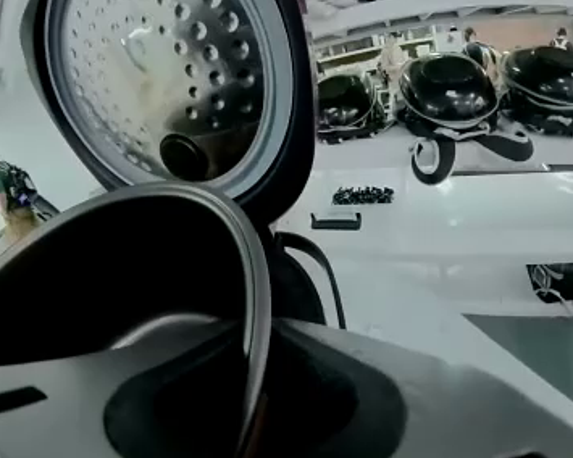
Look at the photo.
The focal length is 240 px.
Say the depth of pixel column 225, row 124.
About 151 mm
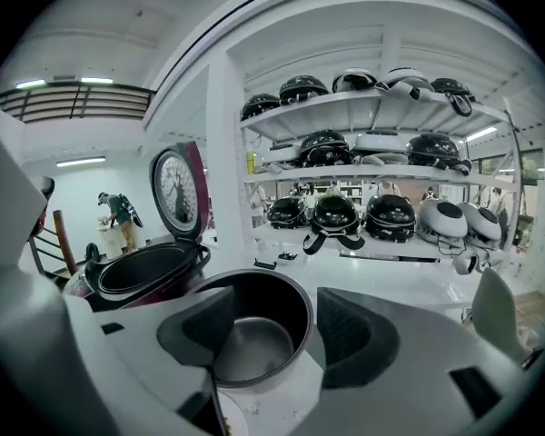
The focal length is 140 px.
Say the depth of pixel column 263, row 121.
About 866 mm
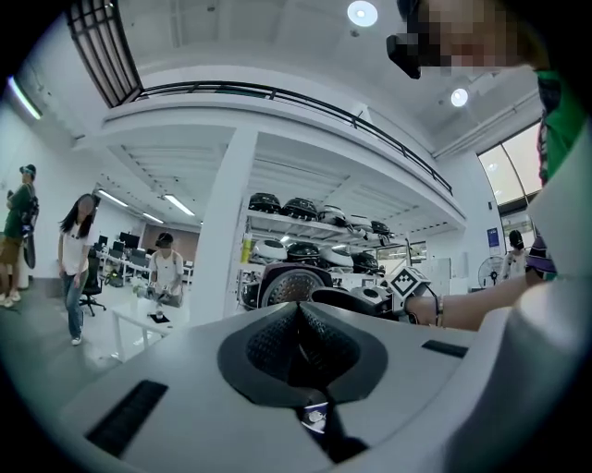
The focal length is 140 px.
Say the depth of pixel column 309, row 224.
About 1198 mm
